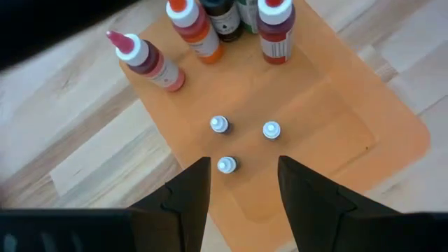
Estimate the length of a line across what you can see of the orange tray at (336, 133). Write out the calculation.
True size ≈ 23.9 cm
Edge pixels: (178, 160), (349, 49)
Size in pixels = √((349 − 178)² + (160 − 49)²) = 204 px
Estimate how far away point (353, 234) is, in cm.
5.2
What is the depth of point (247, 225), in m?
0.257
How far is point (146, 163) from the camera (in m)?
0.298
